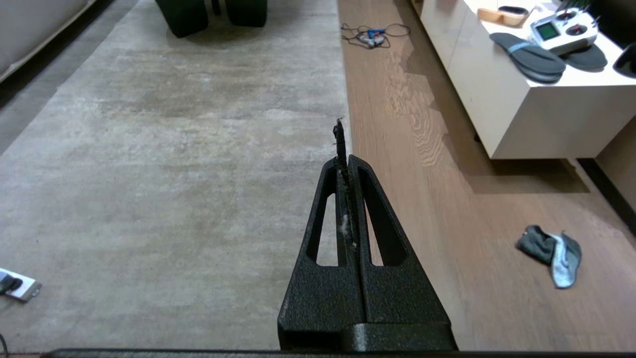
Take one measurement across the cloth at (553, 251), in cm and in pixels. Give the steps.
True size ≈ 11.9 cm
Edge pixels: (542, 263), (569, 236)
Size in pixels = √((569 − 542)² + (263 − 236)²) = 38 px
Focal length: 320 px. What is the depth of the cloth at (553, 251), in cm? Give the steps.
Depth = focal length × true size / size in pixels = 320 × 11.9 / 38 = 100.2 cm
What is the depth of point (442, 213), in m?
1.109
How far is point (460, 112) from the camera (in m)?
1.469
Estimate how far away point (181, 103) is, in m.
1.497
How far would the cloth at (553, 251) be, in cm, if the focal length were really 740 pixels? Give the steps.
Depth = focal length × true size / size in pixels = 740 × 11.9 / 38 = 231.7 cm
